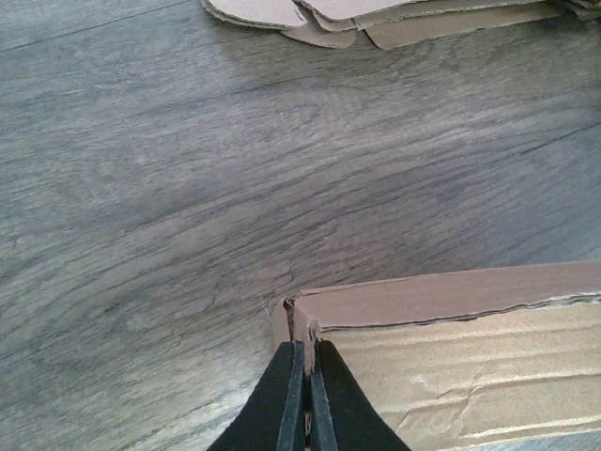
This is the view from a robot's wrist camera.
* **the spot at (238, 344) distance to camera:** 197 millimeters
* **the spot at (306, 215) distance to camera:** 220 millimeters
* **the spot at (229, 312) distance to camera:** 201 millimeters
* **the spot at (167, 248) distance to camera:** 205 millimeters
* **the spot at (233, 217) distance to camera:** 214 millimeters
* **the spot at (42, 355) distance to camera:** 184 millimeters
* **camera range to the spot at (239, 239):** 211 millimeters
